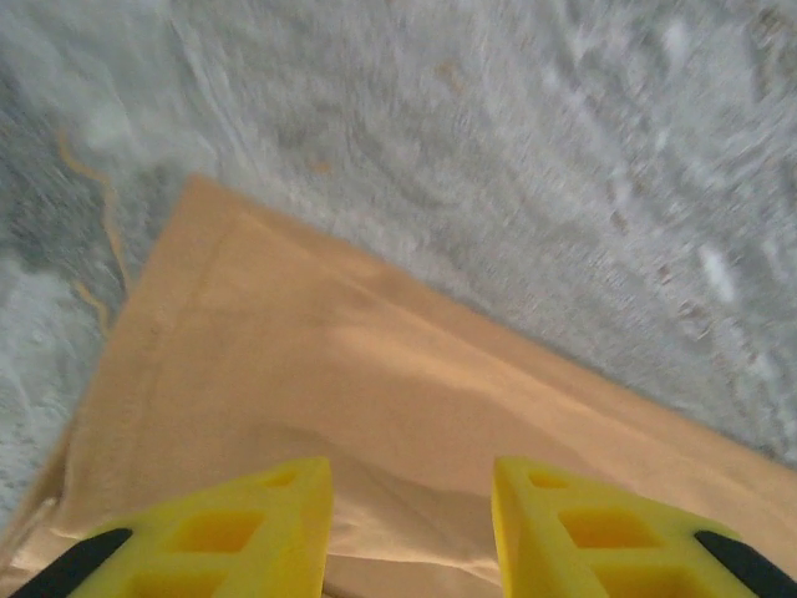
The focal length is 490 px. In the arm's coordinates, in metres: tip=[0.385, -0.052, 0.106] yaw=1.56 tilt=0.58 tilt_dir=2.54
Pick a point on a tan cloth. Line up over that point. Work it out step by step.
Tan cloth: pixel (267, 345)
Where the gripper would land: (328, 403)
Offset right in the image ≈ -0.021 m
Offset up in the image ≈ 0.021 m
Image right, in the arm's axes = (cos(yaw), sin(yaw)) = (cos(1.56), sin(1.56)) = (0.011, 1.000)
Image up, in the arm's axes = (-sin(yaw), cos(yaw)) = (-1.000, 0.011)
Move = offset right × image right + offset up × image up = -0.021 × (0.011, 1.000) + 0.021 × (-1.000, 0.011) = (-0.021, -0.021) m
Target = tip + move = (0.385, -0.052) + (-0.021, -0.021) = (0.364, -0.073) m
Distance to move = √((-0.021)² + (-0.021)²) = 0.030 m
Lined up before the move (within 0.02 m)? 0.030 ≥ 0.02, so no
